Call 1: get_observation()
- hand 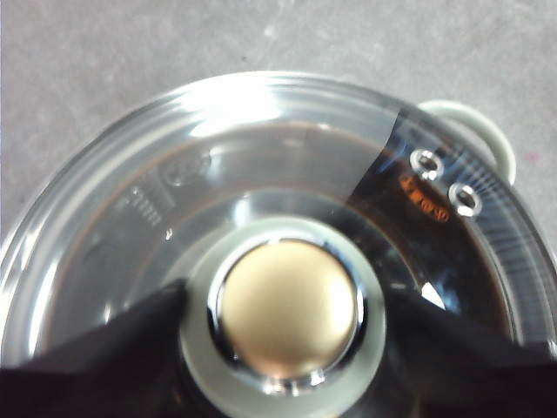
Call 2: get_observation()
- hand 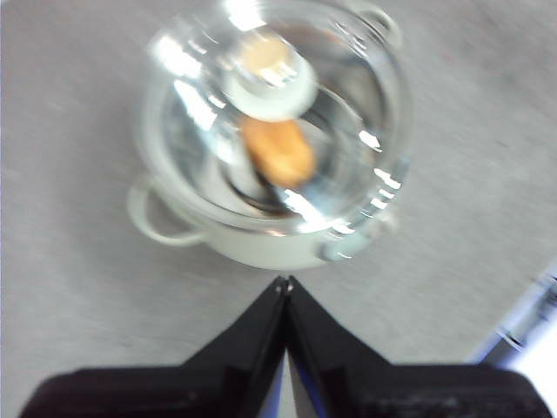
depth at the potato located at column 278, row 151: 38.4 cm
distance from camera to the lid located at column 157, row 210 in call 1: 18.9 cm
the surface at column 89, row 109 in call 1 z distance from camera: 35.2 cm
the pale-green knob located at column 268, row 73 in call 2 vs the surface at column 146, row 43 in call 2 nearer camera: the pale-green knob located at column 268, row 73 in call 2
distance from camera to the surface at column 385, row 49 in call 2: 35.8 cm
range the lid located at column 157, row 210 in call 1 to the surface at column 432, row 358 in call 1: 13.8 cm
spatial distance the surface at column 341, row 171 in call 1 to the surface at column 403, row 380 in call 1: 10.5 cm
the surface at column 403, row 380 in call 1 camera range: 12.3 cm
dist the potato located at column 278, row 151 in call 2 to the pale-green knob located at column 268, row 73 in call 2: 10.0 cm
